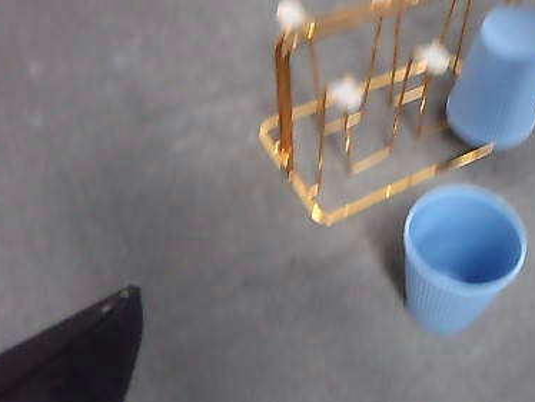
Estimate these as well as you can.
Prompt: What's the lateral misalignment of the blue cup at (464, 235) relative to the jaws?
A. right: 8 centimeters B. left: 8 centimeters
Response: A

Prompt: How far must the end effector move forward until its tips are level with the blue cup at (464, 235)?
A. 118 centimeters B. 63 centimeters C. 34 centimeters D. 221 centimeters
Response: C

